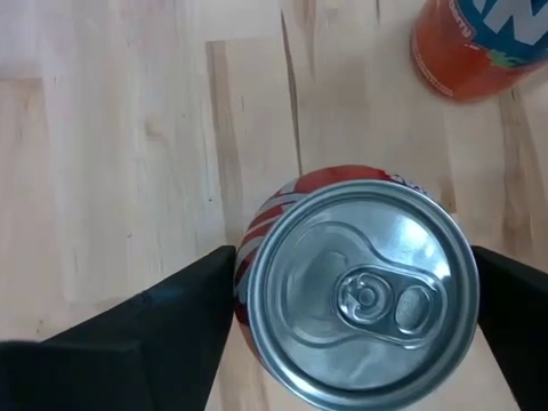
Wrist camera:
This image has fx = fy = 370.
If a push sent the large red can at pixel <356, 289> sliding away from the orange Fanta can at pixel <483, 40>, which direction would it head from the camera's viewpoint, right or left? Answer: Left.
In a depth map from this camera where larger values mean farther, would the large red can at pixel <356, 289> have a larger value than the orange Fanta can at pixel <483, 40>? Answer: No.
Suppose this photo were printed on window glass so it reads correctly from indoors. Seen from outdoors, is the large red can at pixel <356, 289> to the left or right of the orange Fanta can at pixel <483, 40>? Answer: Right.
